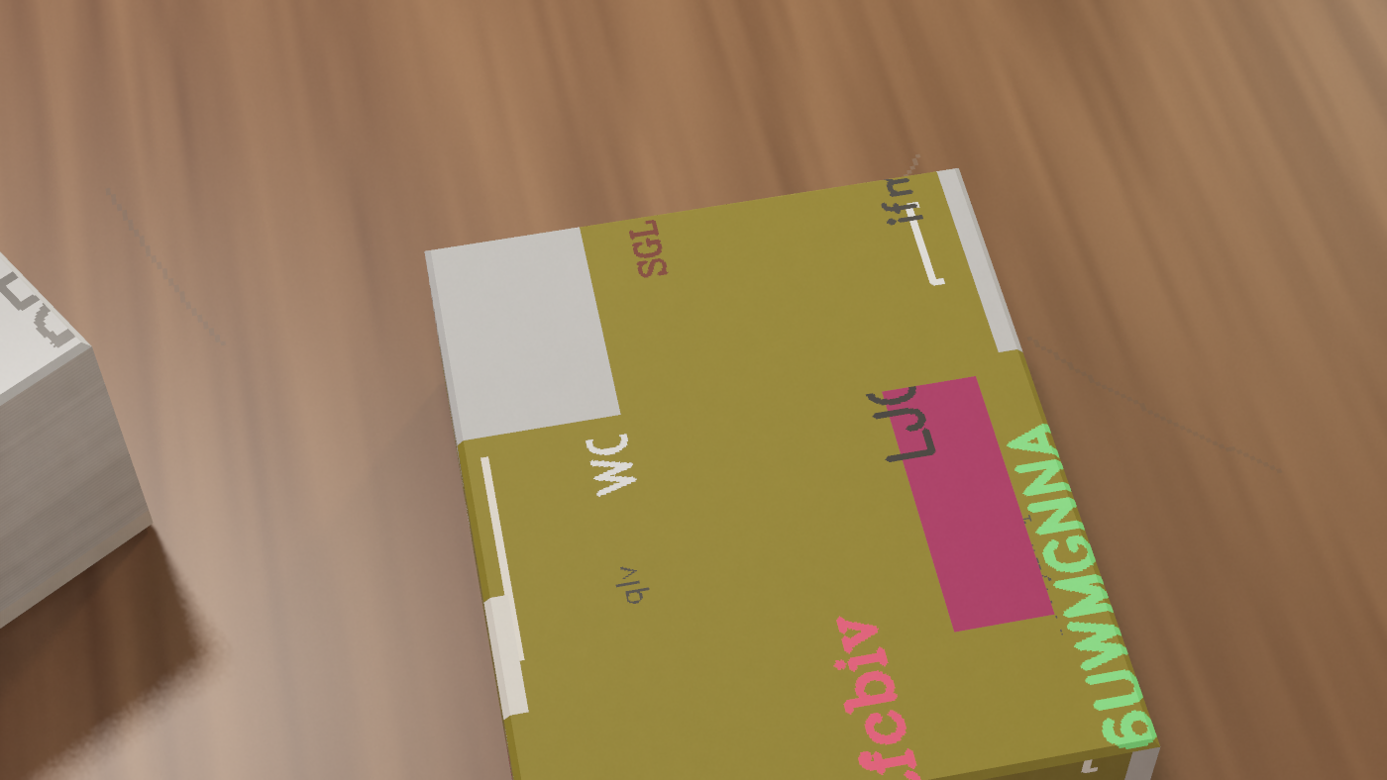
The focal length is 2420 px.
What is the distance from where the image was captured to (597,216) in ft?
1.16

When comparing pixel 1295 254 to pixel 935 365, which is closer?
pixel 935 365

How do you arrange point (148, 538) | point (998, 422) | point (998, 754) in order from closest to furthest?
point (998, 754) → point (998, 422) → point (148, 538)

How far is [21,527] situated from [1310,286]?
0.18 m

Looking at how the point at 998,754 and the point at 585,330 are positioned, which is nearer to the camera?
the point at 998,754

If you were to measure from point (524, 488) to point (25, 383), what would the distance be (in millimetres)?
60

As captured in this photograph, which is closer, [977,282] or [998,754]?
[998,754]

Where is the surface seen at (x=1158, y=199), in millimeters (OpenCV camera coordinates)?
(68, -28, 354)

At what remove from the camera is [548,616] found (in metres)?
0.28

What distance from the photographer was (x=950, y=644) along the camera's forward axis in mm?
277

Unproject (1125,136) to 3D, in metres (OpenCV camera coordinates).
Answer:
(0.065, -0.038, 0.361)

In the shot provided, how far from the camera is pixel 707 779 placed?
0.876 feet

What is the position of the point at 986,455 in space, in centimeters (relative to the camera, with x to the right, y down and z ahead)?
(3.5, 0.8, 29.2)

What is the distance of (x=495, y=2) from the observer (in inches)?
14.92

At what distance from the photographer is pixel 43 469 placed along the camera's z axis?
0.976 ft

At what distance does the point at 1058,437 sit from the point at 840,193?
4.6cm

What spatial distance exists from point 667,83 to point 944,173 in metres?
0.06

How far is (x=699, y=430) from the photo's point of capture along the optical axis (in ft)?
0.97

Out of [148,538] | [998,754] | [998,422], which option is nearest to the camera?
[998,754]

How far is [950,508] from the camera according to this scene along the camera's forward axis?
0.945ft

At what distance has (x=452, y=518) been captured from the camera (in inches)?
12.67

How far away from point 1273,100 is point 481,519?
149mm
